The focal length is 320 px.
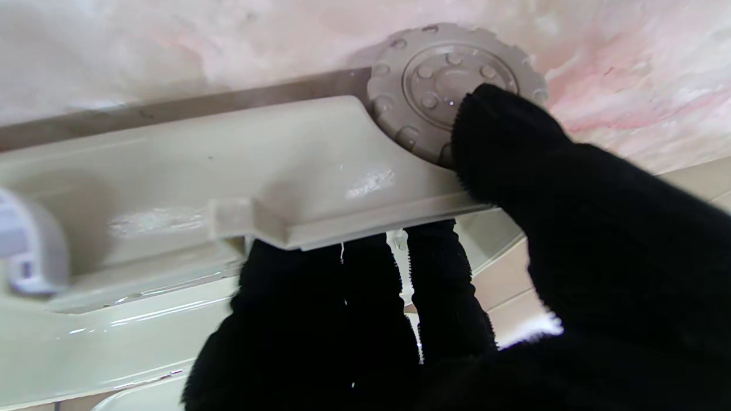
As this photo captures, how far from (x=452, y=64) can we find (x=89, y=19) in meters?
0.105

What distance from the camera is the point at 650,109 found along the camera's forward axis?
20.9cm

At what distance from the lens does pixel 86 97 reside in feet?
0.331

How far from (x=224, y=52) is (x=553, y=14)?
0.119 m

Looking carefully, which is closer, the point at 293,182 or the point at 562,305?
the point at 562,305

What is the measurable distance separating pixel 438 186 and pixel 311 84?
2.58 inches

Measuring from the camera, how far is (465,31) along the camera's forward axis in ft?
0.366

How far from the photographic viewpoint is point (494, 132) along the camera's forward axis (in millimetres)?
75

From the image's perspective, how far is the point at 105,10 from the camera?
0.268ft

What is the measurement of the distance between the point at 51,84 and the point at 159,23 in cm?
4.0

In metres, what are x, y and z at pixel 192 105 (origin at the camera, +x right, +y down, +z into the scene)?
(-0.062, -0.035, 0.114)

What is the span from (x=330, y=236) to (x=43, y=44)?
9.4 centimetres

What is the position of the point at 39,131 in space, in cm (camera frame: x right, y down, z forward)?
(-11.0, -2.5, 10.7)

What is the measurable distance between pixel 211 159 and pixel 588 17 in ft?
0.489

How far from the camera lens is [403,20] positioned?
10.6 cm

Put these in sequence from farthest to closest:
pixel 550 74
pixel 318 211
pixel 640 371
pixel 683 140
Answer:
pixel 683 140 > pixel 550 74 > pixel 318 211 > pixel 640 371

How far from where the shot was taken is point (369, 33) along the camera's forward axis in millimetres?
108

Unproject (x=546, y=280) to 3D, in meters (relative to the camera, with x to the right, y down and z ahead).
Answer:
(0.036, 0.015, 0.063)

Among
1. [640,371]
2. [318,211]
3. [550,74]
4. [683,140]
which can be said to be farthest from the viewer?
[683,140]

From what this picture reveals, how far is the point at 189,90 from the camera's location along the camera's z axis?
0.108 m

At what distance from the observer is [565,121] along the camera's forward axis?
0.637 feet

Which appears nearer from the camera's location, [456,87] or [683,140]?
[456,87]

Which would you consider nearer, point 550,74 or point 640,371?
point 640,371
